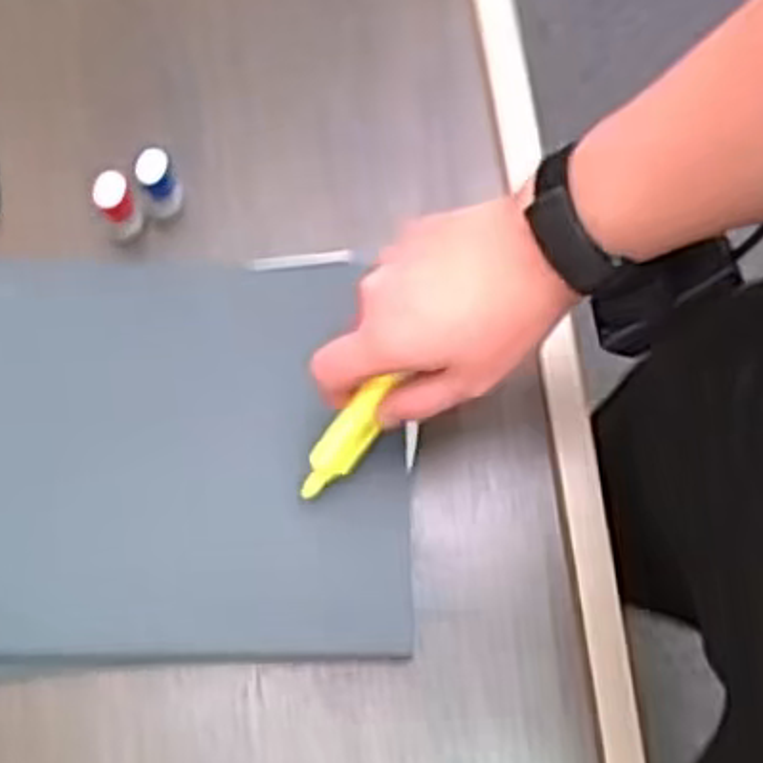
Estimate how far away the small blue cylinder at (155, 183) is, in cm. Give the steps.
Edges: (145, 148), (171, 218)
True size ≈ 4.5 cm
Apparent size = √((171 − 145)² + (218 − 148)²) = 75 px
Focal length ≈ 1210 px
Distance from the camera = focal length × true size ÷ apparent size = 1210 × 4.5 ÷ 75 = 72.6 cm
